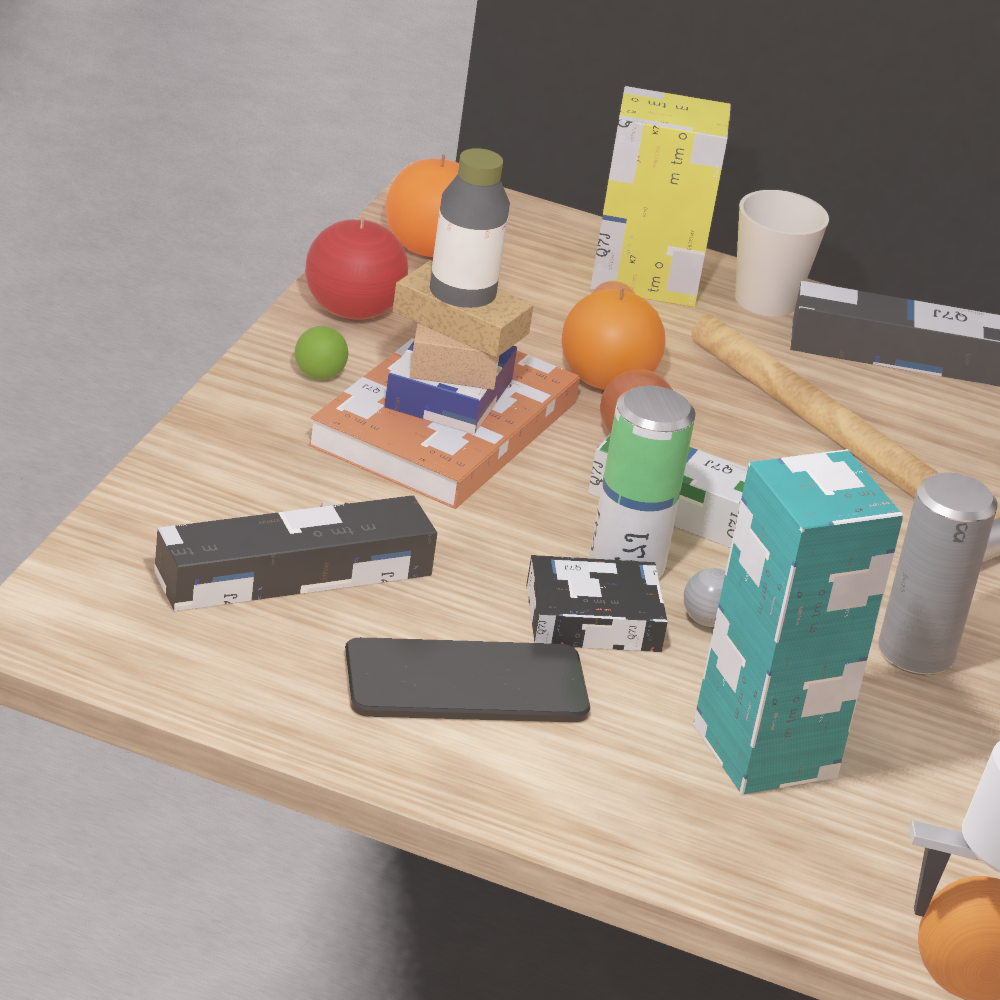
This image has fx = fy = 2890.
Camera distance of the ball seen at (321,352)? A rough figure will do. 2.1 m
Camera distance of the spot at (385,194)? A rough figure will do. 2.4 m
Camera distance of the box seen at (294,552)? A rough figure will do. 1.9 m
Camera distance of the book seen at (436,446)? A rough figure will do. 2.0 m
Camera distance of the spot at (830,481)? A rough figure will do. 1.7 m
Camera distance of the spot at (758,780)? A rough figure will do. 1.8 m
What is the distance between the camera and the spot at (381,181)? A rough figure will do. 3.9 m
